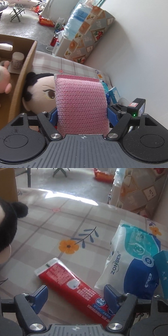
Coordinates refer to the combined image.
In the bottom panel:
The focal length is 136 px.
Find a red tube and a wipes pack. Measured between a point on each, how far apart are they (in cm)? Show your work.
Red tube: pixel (70, 286), depth ≈ 16.2 cm
Wipes pack: pixel (129, 262), depth ≈ 16.1 cm
Gap across the image ≈ 8.0 cm
Depth gap = 16.2 − 16.1 = 0.1 cm
Distance = √(gap across the image² + depth gap²) = √(8.0² + 0.1²) = 8.0 cm
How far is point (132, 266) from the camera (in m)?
0.158
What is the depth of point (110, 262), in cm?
16.8
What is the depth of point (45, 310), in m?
0.152
